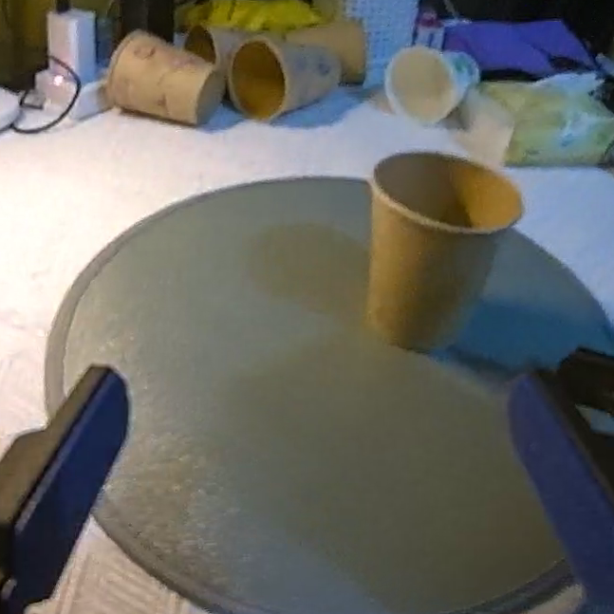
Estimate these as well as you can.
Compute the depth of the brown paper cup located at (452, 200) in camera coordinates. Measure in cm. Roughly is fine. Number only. 30
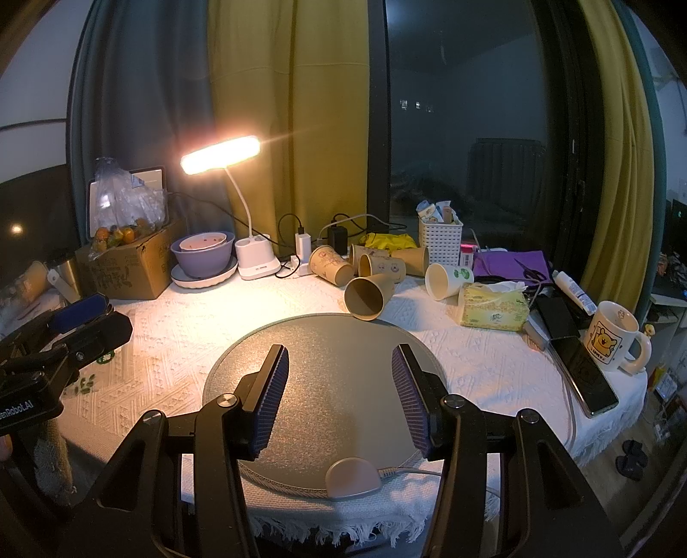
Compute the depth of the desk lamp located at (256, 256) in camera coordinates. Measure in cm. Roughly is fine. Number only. 62
